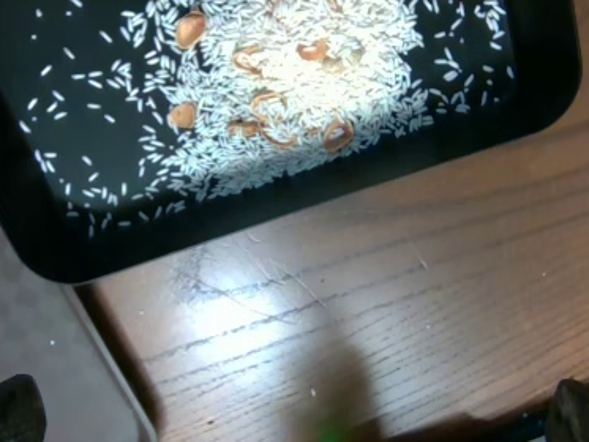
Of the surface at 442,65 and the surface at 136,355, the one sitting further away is the surface at 136,355.
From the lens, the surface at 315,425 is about 33.0 cm away.
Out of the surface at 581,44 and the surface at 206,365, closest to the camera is the surface at 581,44.
